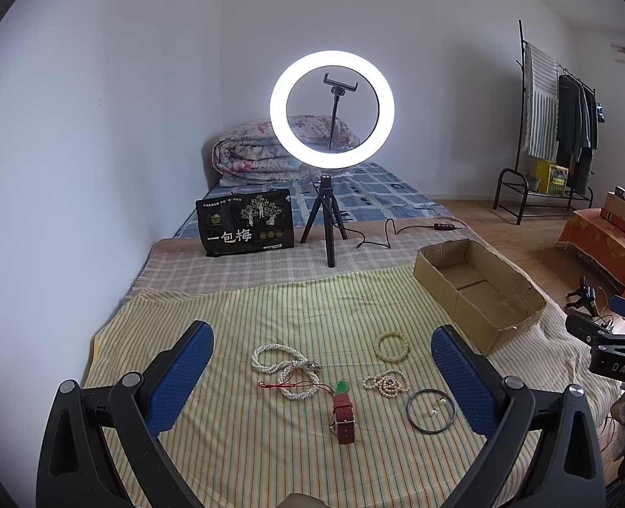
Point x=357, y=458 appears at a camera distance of 0.233 m.
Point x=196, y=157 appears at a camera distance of 1.056 m.
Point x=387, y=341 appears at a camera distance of 0.391 m.
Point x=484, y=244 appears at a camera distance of 0.633 m.
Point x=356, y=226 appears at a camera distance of 0.763 m.
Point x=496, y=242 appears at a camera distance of 1.324 m.
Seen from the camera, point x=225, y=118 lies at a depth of 1.521 m.
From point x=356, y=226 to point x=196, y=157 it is 0.802 m.
